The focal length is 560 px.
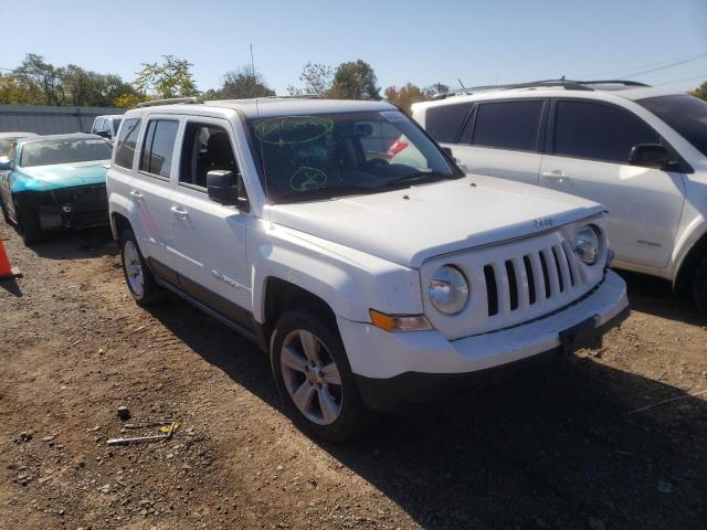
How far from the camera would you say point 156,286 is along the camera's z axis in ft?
18.2

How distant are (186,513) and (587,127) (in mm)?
4728

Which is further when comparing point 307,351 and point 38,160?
point 38,160

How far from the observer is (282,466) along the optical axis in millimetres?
3123

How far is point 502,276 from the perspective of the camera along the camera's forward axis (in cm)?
275

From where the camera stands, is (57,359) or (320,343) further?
(57,359)

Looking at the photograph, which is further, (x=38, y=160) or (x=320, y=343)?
(x=38, y=160)

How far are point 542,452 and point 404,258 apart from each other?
1.39 metres

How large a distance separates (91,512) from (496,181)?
324 centimetres

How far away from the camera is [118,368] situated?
4.50 metres

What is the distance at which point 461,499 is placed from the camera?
108 inches

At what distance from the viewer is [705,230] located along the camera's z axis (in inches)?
174

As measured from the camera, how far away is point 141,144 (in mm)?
5152

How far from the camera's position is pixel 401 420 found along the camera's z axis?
3.45 m

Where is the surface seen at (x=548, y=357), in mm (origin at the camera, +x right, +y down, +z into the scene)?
(970, 459, 2803)

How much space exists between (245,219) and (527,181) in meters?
3.25

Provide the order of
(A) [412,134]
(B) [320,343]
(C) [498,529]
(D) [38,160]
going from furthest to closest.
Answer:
(D) [38,160] > (A) [412,134] > (B) [320,343] > (C) [498,529]

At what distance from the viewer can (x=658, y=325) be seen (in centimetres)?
465

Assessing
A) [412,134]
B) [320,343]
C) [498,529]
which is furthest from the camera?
[412,134]

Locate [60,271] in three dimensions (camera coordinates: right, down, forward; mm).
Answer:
(-3884, 80, 7457)

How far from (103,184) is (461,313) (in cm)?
763

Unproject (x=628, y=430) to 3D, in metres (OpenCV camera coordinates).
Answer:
(1.58, 0.95, 3.23)

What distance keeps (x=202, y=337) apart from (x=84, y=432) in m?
1.51
